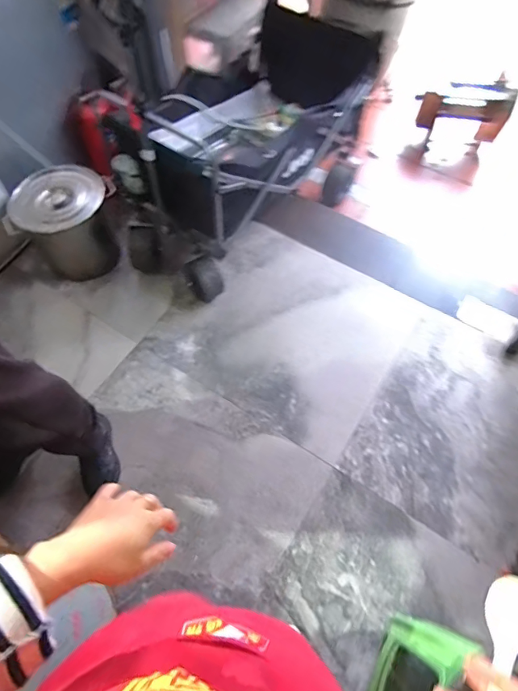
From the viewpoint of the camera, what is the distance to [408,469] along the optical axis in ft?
4.430

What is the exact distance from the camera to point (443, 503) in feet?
4.270

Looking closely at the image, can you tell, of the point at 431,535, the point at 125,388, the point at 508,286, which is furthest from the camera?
the point at 508,286

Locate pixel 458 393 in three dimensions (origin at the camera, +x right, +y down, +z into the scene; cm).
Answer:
(66.0, 16.0, 147.9)

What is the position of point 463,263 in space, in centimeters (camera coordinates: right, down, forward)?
(85.0, -33.8, 185.2)

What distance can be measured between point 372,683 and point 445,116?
2.205m

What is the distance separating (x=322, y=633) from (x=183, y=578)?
0.389 metres

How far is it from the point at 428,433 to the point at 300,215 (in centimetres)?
91.4

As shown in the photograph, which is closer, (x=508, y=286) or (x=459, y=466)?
(x=459, y=466)

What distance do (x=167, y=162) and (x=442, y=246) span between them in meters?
1.239

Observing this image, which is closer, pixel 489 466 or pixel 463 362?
pixel 489 466

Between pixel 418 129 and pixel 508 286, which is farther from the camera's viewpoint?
pixel 418 129

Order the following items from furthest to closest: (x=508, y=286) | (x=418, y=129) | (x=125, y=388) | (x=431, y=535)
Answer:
(x=418, y=129), (x=508, y=286), (x=125, y=388), (x=431, y=535)

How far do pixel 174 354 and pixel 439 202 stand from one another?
1.414 m

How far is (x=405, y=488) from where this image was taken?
1.323 m

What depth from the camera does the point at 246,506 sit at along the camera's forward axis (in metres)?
1.291

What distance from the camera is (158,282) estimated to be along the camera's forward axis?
5.609 ft

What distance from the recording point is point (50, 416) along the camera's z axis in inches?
41.52

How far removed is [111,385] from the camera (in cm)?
147.1

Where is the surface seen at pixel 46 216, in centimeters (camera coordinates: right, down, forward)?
(-69.9, -42.2, 145.1)

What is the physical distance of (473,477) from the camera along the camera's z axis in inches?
53.22

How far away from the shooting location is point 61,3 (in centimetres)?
134.3

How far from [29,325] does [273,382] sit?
0.867 m
